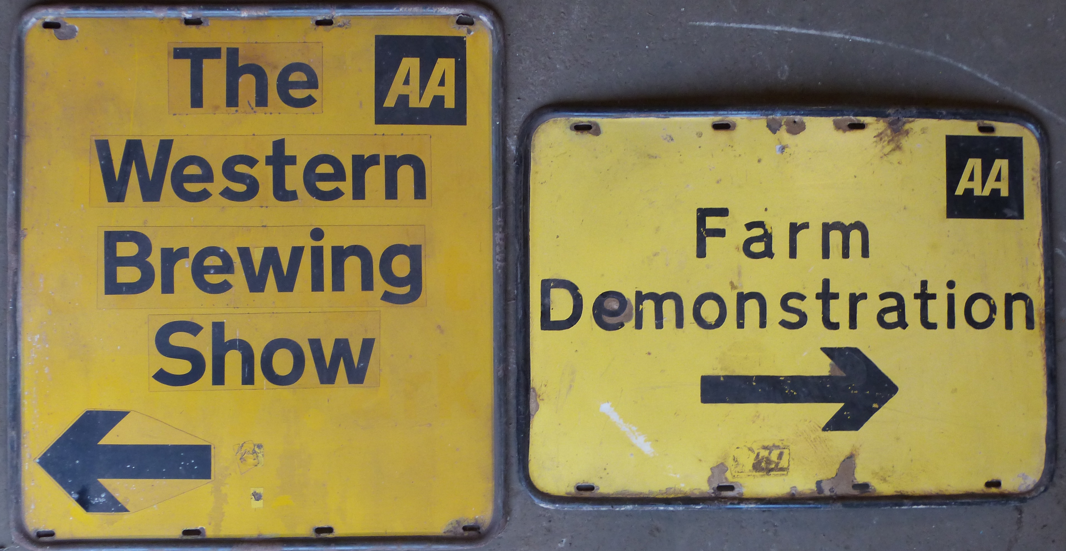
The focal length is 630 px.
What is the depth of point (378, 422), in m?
0.900
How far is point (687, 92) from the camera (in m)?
0.927
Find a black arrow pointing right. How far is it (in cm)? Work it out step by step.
Location: (812, 389)
Edges: (699, 389), (897, 389)
Apparent span = 897 − 699 = 198 px
Actual span ≈ 28.1 cm
Depth = focal length × actual span ÷ apparent span = 630 × 28.1 ÷ 198 = 89.4 cm
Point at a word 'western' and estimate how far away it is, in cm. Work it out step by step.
Location: (244, 179)
Edges: (100, 173), (423, 176)
Apparent span = √((423 − 100)² + (176 − 173)²) = 323 px
Actual span ≈ 45.7 cm
Depth = focal length × actual span ÷ apparent span = 630 × 45.7 ÷ 323 = 89.1 cm
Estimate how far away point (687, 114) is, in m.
0.900
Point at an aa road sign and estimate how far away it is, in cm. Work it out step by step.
Location: (258, 273)
Edges: (241, 533), (271, 13)
Apparent span = √((271 − 241)² + (533 − 13)²) = 521 px
Actual span ≈ 74.1 cm
Depth = focal length × actual span ÷ apparent span = 630 × 74.1 ÷ 521 = 89.6 cm
